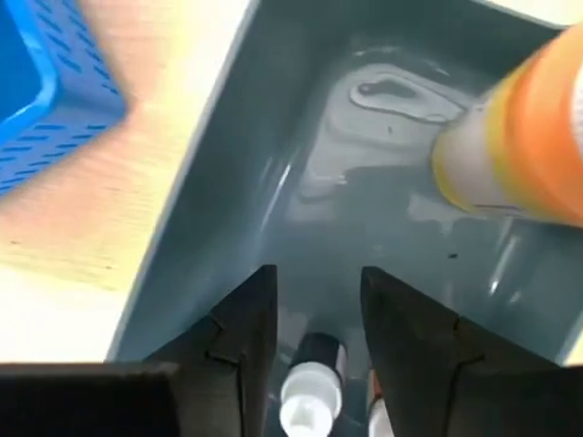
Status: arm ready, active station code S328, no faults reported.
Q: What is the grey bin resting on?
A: It appears to rest on a light wood-coloured surface.
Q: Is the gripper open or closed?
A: The gripper is open.
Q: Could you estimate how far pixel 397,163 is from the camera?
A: 137 millimetres
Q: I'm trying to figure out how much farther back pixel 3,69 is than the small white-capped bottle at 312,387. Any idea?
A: 56 millimetres
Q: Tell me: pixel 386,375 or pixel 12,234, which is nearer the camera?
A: pixel 386,375
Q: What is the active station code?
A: The active station code is S328.
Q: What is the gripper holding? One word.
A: Nothing
